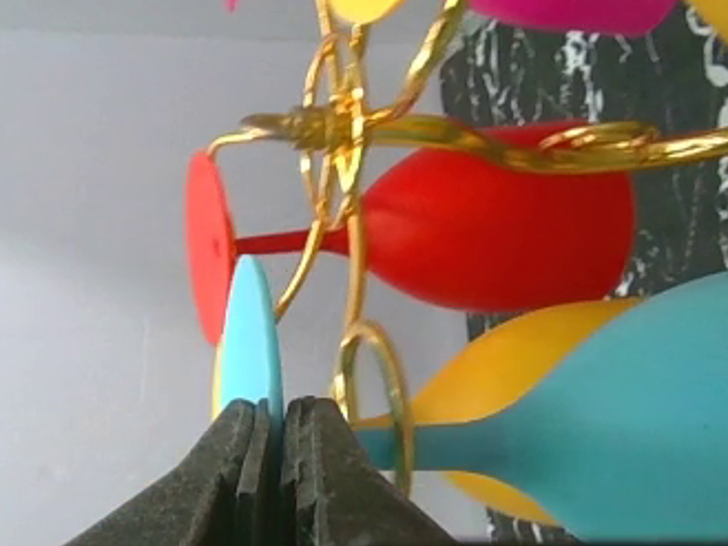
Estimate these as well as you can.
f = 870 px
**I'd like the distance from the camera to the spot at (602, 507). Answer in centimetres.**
17.2 centimetres

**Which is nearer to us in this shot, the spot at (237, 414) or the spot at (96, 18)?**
The spot at (237, 414)

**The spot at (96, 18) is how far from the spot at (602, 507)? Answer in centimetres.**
78.9 centimetres

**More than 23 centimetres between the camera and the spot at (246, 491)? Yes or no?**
No

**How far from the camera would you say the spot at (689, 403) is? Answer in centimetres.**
16.9 centimetres

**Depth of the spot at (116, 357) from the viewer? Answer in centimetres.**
81.6 centimetres

